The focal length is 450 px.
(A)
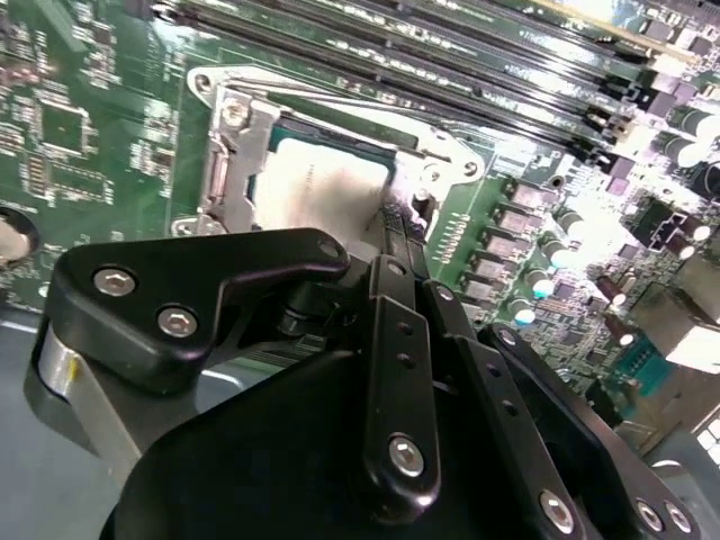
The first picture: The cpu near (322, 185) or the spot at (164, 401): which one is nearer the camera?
Looking at the cpu near (322, 185) and the spot at (164, 401), what sits nearer the lens is the spot at (164, 401).
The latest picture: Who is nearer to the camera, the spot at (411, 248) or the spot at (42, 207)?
Depth-wise, of the spot at (411, 248) and the spot at (42, 207), the nearer is the spot at (411, 248).
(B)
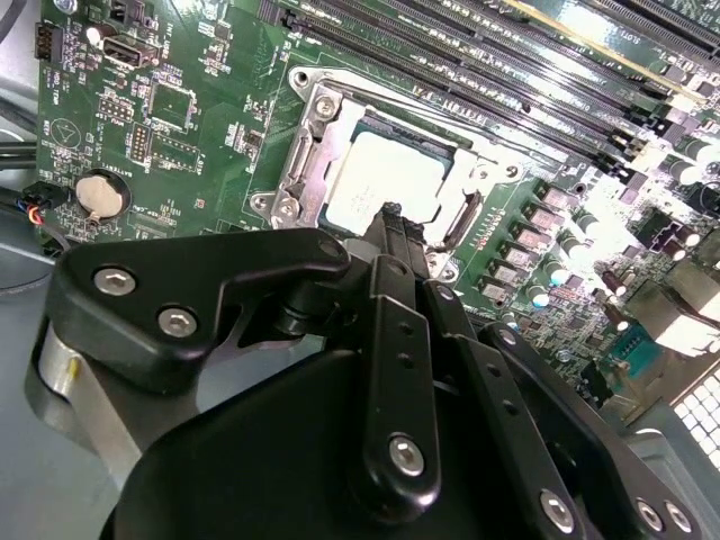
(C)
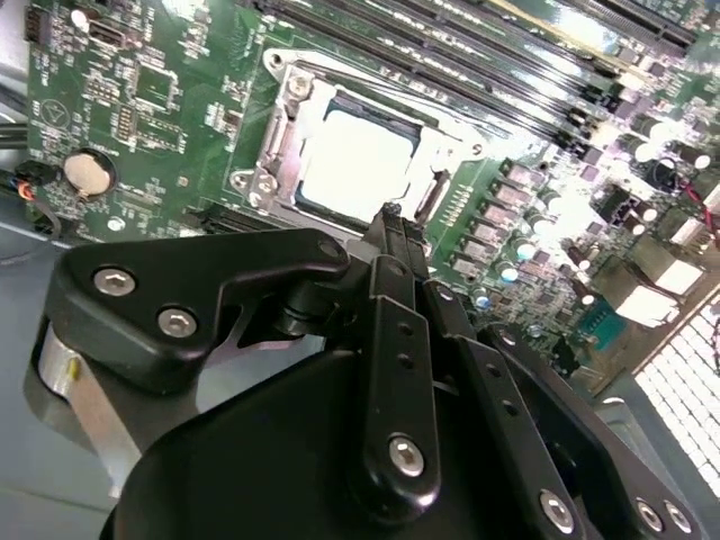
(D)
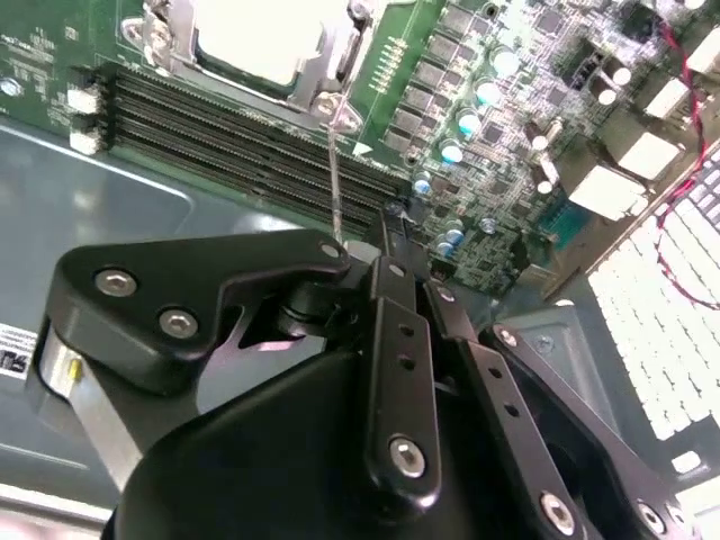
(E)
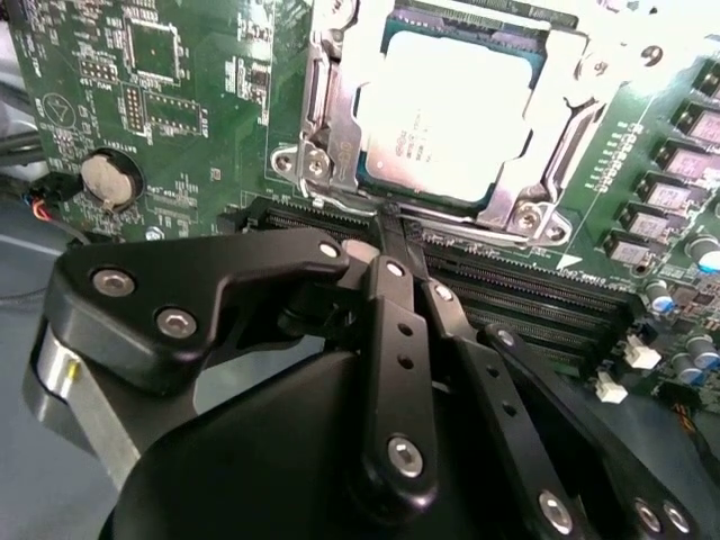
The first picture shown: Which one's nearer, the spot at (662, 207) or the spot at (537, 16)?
Out of the spot at (662, 207) and the spot at (537, 16), closest to the camera is the spot at (537, 16).
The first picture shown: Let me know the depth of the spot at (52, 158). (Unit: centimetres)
From where the picture was taken, the spot at (52, 158) is about 15.8 cm away.
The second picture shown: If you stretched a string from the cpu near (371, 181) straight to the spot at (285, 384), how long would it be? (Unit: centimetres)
The 3D distance between the cpu near (371, 181) and the spot at (285, 384) comes to 12.4 cm.
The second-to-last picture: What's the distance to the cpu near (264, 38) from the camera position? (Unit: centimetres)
The estimated depth of the cpu near (264, 38) from the camera is 16.8 cm.
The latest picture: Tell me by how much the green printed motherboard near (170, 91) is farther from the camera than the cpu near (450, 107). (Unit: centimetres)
The difference in camera distance, the green printed motherboard near (170, 91) minus the cpu near (450, 107), is 2.2 cm.
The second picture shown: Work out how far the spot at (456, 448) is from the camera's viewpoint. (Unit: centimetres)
The z-distance from the camera to the spot at (456, 448) is 7.8 cm.
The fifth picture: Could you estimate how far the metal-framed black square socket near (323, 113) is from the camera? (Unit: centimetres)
The camera is separated from the metal-framed black square socket near (323, 113) by 13.4 cm.
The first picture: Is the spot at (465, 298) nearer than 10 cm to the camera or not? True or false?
false
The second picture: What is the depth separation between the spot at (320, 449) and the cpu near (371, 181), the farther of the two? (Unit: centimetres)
How much farther the cpu near (371, 181) is than the spot at (320, 449) from the camera: 11.8 cm.
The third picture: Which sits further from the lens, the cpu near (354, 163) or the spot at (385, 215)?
Depth comparison of the spot at (385, 215) and the cpu near (354, 163): the farther is the cpu near (354, 163).
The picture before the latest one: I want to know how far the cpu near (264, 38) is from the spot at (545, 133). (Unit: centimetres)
A straight line from the cpu near (264, 38) to the spot at (545, 133) would be 11.9 cm long.
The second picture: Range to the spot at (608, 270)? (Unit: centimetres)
The spot at (608, 270) appears at a camera distance of 21.2 cm.
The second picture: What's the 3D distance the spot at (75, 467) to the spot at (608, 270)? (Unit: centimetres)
The spot at (75, 467) and the spot at (608, 270) sit about 23.1 cm from each other.
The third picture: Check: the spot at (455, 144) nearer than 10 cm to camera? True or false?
false
